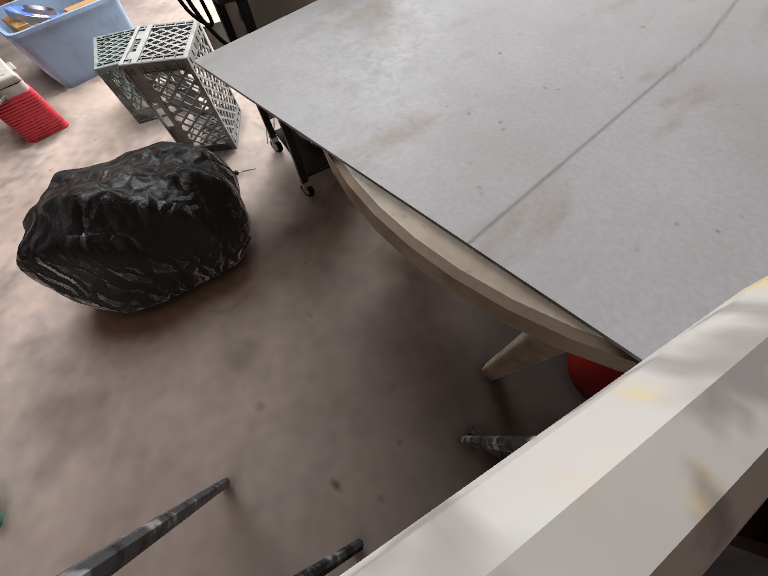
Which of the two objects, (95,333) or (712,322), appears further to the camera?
(95,333)

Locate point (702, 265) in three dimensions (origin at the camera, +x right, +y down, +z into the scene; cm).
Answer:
(36.1, -2.5, 32.4)

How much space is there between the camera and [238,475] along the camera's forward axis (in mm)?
867

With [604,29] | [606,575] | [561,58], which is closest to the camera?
[606,575]

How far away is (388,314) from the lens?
108.4 centimetres

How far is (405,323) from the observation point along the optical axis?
106.6cm

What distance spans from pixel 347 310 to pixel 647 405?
1.030m

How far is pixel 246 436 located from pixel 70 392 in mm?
659

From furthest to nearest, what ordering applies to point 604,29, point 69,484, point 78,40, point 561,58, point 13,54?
point 13,54 → point 78,40 → point 69,484 → point 604,29 → point 561,58

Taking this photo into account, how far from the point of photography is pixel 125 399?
38.37 inches

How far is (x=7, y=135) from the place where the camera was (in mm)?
1635

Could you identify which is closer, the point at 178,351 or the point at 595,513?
the point at 595,513

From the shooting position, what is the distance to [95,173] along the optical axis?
0.883m

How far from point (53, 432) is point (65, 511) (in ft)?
0.829

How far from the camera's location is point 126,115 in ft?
5.533

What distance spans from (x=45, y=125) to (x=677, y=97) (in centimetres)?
265.9

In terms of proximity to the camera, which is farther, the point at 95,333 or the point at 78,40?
the point at 78,40

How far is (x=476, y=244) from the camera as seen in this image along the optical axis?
13.62 inches

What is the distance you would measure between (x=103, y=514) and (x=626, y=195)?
1449mm

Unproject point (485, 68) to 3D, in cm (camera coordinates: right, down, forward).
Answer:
(18.1, -39.2, 51.2)

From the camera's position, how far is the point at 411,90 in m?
0.489

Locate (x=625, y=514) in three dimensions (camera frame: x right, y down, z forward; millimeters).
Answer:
(60, 57, 72)

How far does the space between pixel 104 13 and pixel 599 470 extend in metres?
2.985
